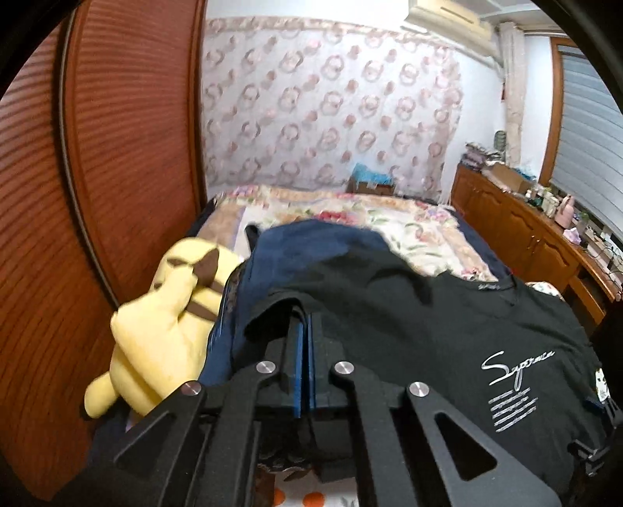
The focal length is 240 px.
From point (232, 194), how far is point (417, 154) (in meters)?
1.481

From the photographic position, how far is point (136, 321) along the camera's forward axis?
0.920ft

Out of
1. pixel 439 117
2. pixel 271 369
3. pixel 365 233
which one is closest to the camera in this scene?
pixel 271 369

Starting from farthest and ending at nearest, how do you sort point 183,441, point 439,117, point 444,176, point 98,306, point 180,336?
point 444,176 > point 439,117 > point 98,306 > point 180,336 > point 183,441

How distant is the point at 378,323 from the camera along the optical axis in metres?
0.153

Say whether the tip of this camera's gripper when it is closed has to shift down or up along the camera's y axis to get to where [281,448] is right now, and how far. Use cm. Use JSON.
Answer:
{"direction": "down", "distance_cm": 8.0}

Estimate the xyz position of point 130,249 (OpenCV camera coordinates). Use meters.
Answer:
(-0.493, -0.046, 0.554)

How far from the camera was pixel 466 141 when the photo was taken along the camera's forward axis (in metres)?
1.574

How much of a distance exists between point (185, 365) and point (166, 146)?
2.463 ft

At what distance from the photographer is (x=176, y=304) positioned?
338mm

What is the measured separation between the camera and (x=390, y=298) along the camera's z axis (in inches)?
6.82

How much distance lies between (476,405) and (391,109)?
1929mm

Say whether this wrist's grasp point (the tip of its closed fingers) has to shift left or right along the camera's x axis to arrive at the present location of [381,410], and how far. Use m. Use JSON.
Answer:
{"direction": "right", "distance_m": 0.021}

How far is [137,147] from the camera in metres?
0.512

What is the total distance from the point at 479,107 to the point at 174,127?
2280 mm

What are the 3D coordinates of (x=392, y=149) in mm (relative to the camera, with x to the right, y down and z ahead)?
(687, -914, 1670)

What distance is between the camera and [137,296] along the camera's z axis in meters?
0.596

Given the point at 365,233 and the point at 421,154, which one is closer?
the point at 365,233

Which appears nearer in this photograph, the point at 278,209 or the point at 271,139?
the point at 278,209

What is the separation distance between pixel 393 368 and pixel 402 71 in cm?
203.0

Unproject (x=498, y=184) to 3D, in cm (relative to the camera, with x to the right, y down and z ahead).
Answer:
(142.1, -59.6, 129.0)

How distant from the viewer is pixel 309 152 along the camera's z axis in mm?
1713

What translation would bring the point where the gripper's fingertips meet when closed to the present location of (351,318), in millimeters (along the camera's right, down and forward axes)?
(30, -1, 22)

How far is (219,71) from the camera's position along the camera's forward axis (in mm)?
1281

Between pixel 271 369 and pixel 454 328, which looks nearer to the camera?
pixel 271 369

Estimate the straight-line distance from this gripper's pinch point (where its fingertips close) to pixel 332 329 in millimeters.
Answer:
21

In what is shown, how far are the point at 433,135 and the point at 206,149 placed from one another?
1831 millimetres
